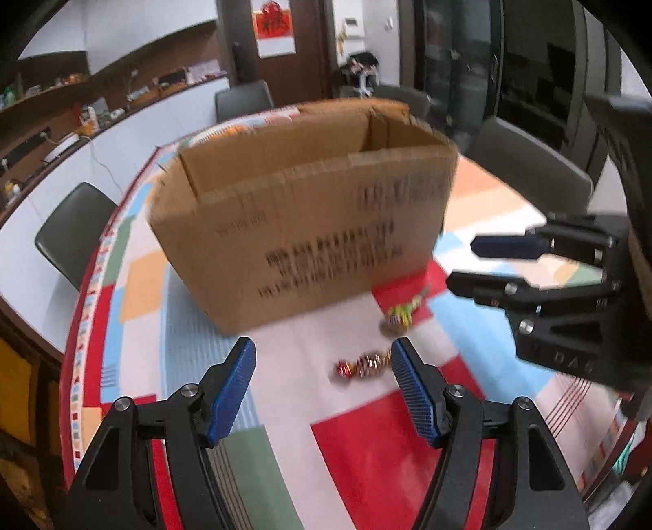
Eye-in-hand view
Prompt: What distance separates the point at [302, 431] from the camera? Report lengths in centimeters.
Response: 17.8 cm

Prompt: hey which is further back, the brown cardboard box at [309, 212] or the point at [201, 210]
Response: The brown cardboard box at [309, 212]

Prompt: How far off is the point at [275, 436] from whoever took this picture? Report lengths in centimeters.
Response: 17.5 cm

